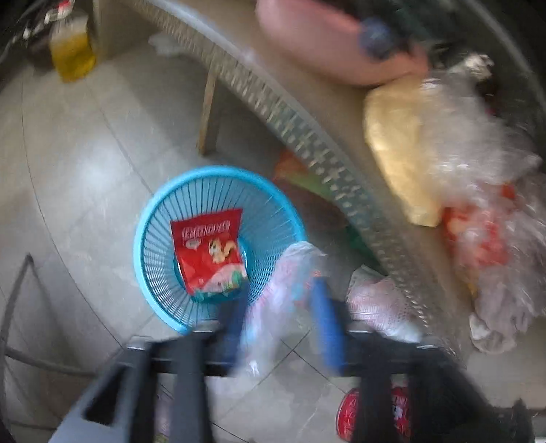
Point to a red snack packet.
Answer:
(207,252)

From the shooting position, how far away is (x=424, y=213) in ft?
0.742

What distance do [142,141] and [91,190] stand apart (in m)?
0.184

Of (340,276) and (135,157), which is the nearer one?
(135,157)

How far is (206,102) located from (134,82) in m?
0.421

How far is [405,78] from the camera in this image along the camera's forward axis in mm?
204

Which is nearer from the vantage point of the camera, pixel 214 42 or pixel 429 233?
pixel 214 42

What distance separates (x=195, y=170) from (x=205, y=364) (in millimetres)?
289

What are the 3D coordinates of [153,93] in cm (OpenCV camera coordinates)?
(-36.3, -39.2, 53.4)

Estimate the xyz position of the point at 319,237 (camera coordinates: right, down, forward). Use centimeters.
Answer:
(12.3, 4.3, 58.1)

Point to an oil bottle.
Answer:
(71, 47)

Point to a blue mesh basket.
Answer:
(152, 277)

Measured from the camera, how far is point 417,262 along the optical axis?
0.223 metres

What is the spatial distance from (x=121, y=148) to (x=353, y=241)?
0.679 m

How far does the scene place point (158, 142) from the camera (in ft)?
1.670

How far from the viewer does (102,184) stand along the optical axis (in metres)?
0.432

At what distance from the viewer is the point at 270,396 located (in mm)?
449

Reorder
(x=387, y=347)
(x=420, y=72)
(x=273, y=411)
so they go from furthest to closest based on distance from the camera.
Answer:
(x=273, y=411) > (x=420, y=72) > (x=387, y=347)

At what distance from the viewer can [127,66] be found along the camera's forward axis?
519mm

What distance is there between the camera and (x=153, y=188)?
1.574 ft
